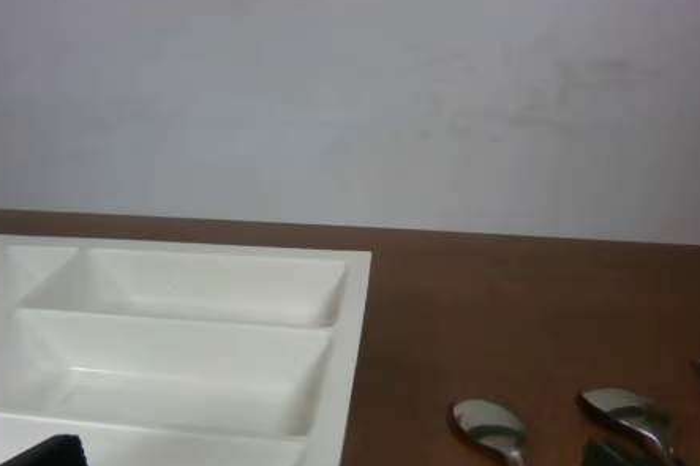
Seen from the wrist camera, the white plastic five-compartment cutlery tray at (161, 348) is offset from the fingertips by 12 centimeters to the left.
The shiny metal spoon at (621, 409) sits 32 centimeters from the gripper's fingertips.
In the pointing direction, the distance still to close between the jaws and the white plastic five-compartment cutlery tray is 25 centimeters.
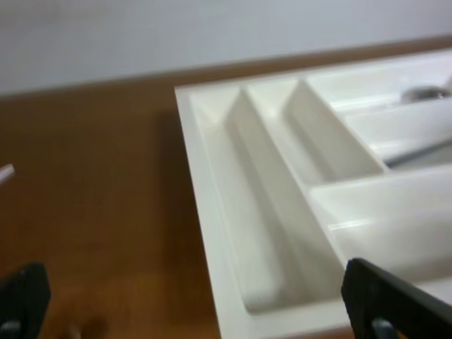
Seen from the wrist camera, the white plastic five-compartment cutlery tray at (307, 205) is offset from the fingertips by 9 centimeters to the right.
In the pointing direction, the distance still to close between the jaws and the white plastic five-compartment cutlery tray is 14 centimeters.
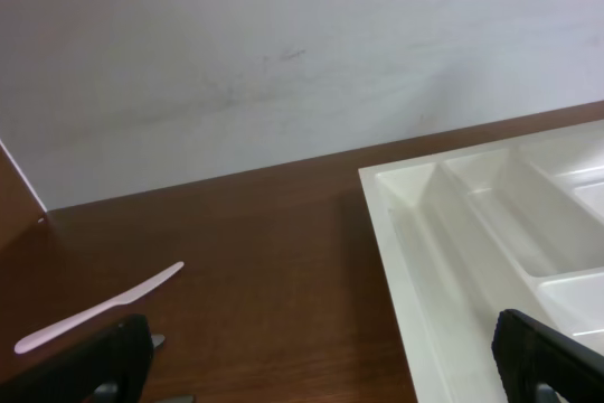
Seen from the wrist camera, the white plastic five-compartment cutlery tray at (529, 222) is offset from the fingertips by 21 centimeters to the right.
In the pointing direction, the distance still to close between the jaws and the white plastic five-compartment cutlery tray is 25 centimeters.
